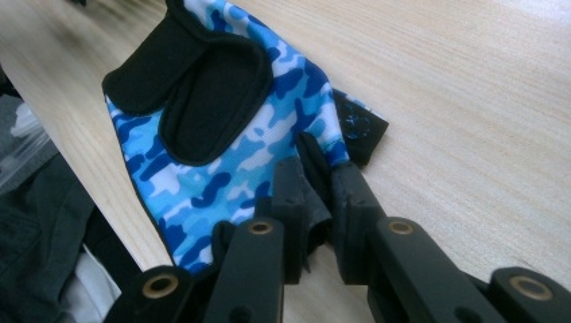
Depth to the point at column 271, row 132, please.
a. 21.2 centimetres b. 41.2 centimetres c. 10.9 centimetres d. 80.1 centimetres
c.
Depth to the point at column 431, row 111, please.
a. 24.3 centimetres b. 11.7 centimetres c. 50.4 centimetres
b.
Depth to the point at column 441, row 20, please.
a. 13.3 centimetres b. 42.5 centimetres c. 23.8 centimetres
a.
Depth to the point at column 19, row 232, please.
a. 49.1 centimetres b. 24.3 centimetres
b.
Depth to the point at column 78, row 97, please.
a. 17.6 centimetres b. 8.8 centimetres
a.
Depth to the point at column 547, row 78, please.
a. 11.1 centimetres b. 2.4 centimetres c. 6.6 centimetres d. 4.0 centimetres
a.
